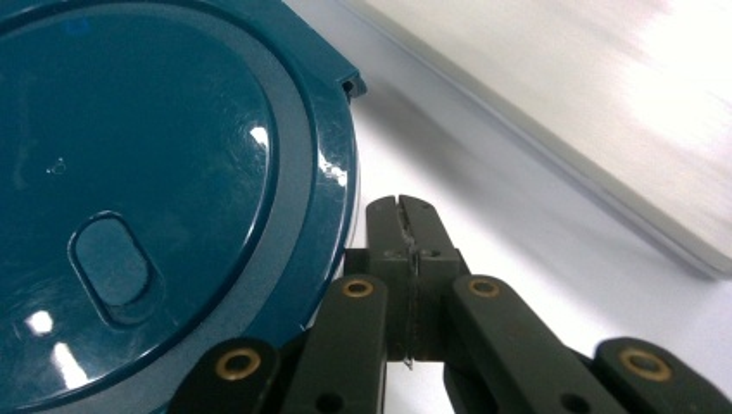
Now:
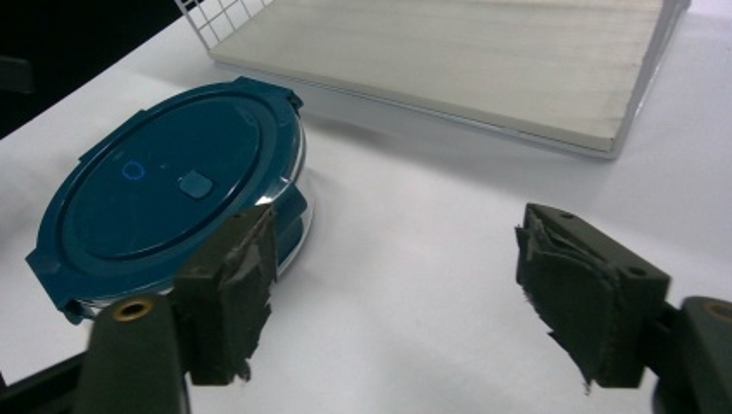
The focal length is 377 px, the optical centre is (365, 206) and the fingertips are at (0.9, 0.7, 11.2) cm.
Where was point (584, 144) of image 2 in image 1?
[695, 251]
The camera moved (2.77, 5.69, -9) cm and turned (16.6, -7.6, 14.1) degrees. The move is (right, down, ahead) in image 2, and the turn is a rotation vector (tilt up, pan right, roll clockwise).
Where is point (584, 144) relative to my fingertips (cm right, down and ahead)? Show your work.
Match in image 1: (695, 251)
Lens distortion: small
Without the rotation = (695, 251) rotated by (-16.6, 7.6, -14.1) degrees = (833, 274)
Parallax in x = 833 - 584 = 249 px
Pixels from centre = 833 - 365 = 468 px
Depth = (focal length × move right - pixels from centre × move ahead) / parallax = (377 × 2.77 - 468 × (-9)) / 249 = (1044.29 - (-4212)) / 249 = 5256.29 / 249 = 21.1 cm
Right of the camera = (x - centre x) × depth / focal length = (584 - 365) × 21.1 / 377 = 12.3 cm
Down from the camera = (y - centre y) × depth / focal length = (144 - 206) × 21.1 / 377 = -3.5 cm
From the fingertips = (right, down, depth) - fingertips = (12.3, -3.5, 21.1) - (0.9, 0.7, 11.2) = (11.4, -4.2, 9.9) cm
Between the fingers? no
